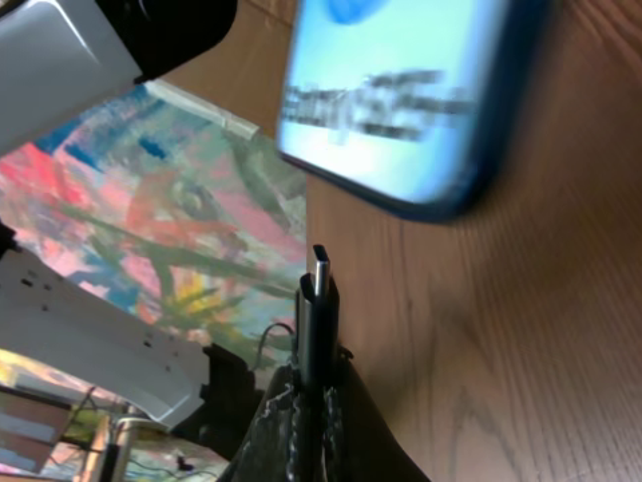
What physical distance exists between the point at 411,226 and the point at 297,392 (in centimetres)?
41.2

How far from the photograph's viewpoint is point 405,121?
0.06 metres

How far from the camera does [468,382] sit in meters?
0.34

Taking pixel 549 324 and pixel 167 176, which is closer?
pixel 549 324

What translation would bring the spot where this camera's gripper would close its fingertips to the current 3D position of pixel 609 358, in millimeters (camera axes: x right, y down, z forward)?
(175, 35, 168)

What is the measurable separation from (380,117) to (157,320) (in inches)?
56.78

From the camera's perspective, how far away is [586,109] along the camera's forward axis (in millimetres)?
337

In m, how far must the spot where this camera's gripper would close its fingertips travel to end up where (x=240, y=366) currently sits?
0.36

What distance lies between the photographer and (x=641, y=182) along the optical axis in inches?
11.14

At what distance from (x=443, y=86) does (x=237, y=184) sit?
93.8cm

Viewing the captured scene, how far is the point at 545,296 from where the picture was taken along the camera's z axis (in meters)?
0.31

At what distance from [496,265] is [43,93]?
332 mm

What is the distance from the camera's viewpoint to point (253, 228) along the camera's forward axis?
1070 millimetres

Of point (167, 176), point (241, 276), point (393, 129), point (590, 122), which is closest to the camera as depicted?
point (393, 129)

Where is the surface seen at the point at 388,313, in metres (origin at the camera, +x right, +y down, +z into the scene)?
(0.070, 0.076, 0.458)

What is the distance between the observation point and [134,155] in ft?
2.96

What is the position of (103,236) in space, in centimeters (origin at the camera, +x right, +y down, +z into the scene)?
(-55.6, -1.2, 108.2)

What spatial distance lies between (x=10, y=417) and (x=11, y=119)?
74.34 inches

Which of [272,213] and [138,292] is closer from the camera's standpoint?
[272,213]

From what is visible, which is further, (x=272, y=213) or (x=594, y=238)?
(x=272, y=213)

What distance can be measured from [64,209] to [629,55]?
108.5cm

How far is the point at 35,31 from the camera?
0.633 ft

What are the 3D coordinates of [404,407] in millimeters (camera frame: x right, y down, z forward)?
(75, 149, 393)

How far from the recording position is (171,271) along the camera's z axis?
1.19 metres

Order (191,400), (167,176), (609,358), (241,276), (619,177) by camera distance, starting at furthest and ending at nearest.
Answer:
(241,276)
(167,176)
(191,400)
(619,177)
(609,358)

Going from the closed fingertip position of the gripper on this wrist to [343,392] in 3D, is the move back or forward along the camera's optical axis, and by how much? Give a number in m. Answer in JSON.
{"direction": "back", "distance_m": 0.019}

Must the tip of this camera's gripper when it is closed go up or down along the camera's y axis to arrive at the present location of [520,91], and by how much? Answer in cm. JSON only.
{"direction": "up", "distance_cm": 5.0}
